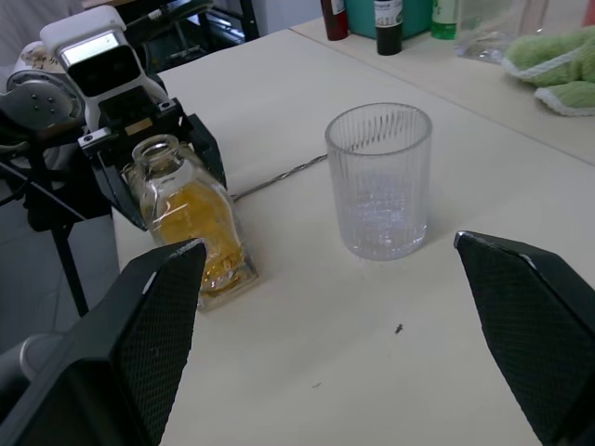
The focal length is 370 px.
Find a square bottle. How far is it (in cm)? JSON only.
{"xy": [191, 217], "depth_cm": 22.5}
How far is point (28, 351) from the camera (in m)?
0.401
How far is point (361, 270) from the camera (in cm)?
27.0
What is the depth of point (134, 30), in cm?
22.5
